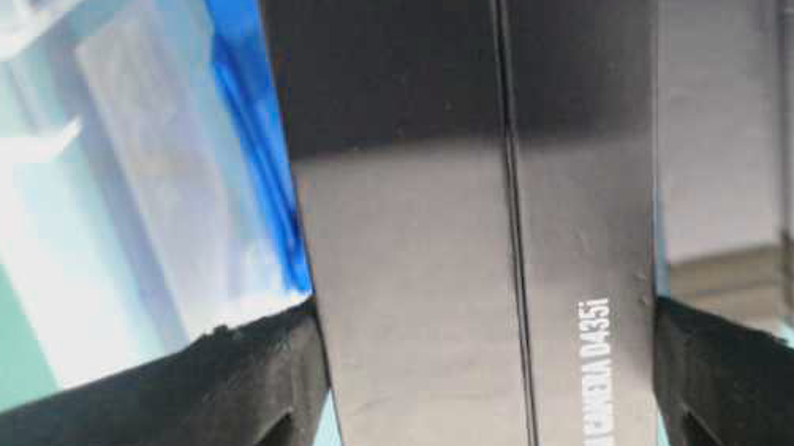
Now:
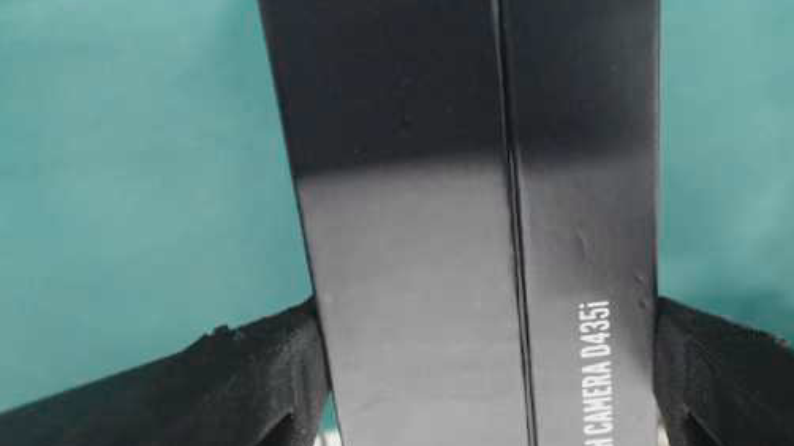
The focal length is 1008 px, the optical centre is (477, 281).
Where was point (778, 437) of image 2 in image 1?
on the gripper
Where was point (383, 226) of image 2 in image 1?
moved
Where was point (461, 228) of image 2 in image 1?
moved
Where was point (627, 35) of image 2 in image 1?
moved
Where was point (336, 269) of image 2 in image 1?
moved
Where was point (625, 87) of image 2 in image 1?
moved
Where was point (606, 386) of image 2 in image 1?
moved
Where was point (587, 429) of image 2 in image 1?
moved
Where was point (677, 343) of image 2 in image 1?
on the gripper
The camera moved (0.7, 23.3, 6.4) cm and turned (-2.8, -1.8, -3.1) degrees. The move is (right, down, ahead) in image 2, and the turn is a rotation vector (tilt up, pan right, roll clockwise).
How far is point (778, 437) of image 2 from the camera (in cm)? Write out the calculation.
Match in image 1: it moves with the camera, so can't triangulate
Estimated depth ≈ 10.0 cm
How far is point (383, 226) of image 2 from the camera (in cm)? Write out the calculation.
Match in image 1: it moved, so can't triangulate
Estimated depth ≈ 14.6 cm
